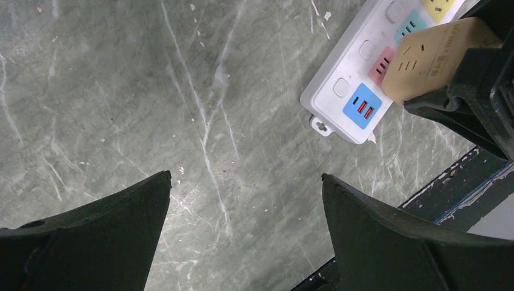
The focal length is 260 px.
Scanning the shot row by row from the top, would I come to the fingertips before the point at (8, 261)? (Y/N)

Y

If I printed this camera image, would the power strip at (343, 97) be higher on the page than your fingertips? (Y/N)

Y

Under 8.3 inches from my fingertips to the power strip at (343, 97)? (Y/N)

Y

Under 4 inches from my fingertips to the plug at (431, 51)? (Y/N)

N

